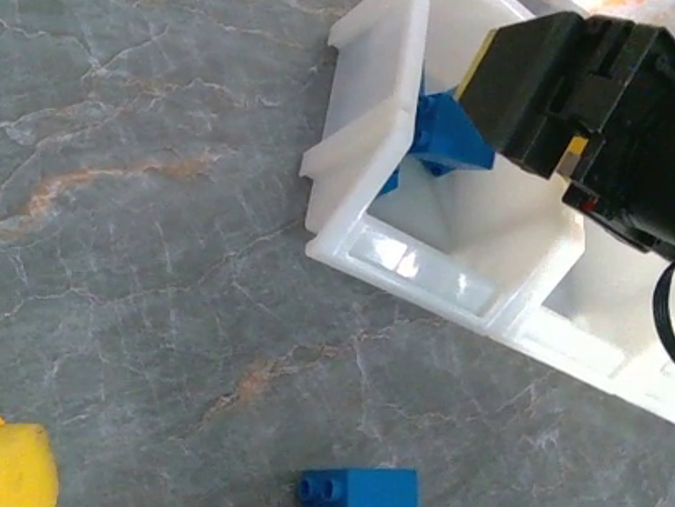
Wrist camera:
Prompt: Find which of the spot at pixel column 159, row 4 and the spot at pixel column 622, row 222 lies farther from the camera. Use a full sentence.
Response: Between the spot at pixel column 159, row 4 and the spot at pixel column 622, row 222, the more distant from the lens is the spot at pixel column 159, row 4.

Prompt: Where along the depth axis is the long white translucent plastic tray seen at column 367, row 152, counting from the camera? Use a full sentence.
Response: The camera sees the long white translucent plastic tray seen at column 367, row 152 at a depth of 28.4 centimetres.

Prompt: How far away does the spot at pixel column 662, row 481 sit from the point where this was shot? Use a full sentence.
Response: The z-distance from the camera to the spot at pixel column 662, row 481 is 46.7 centimetres.

Prompt: Please report the distance between the lens and the spot at pixel column 294, row 347. Use a full sentence.
Response: The z-distance from the camera to the spot at pixel column 294, row 347 is 30.5 centimetres.

Prompt: How far is the spot at pixel column 225, row 476 from where the picture was taken? Use a full sentence.
Response: The photo places the spot at pixel column 225, row 476 at a depth of 26.9 centimetres.

Prompt: From this vantage point, how far off is the spot at pixel column 304, row 496? Use a full sentence.
Response: Looking through the camera, the spot at pixel column 304, row 496 is about 28.0 centimetres away.

